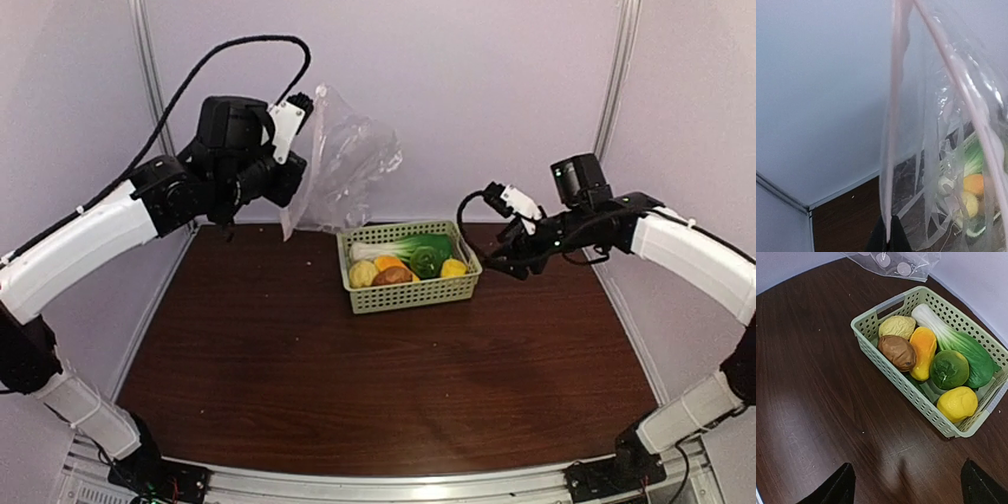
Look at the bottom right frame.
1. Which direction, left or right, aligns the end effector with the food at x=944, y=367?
Right.
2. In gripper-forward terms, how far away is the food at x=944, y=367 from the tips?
Approx. 0.221 m.
